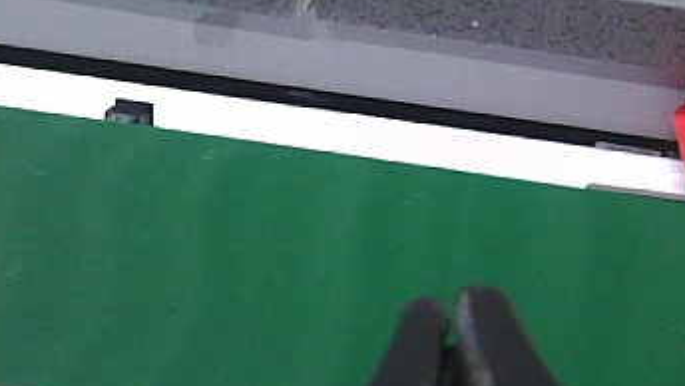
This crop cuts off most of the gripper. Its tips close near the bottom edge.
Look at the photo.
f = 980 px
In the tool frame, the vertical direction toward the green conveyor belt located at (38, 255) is down.
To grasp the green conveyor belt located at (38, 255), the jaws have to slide left.
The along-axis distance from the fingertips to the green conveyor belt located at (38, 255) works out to 17.4 cm.
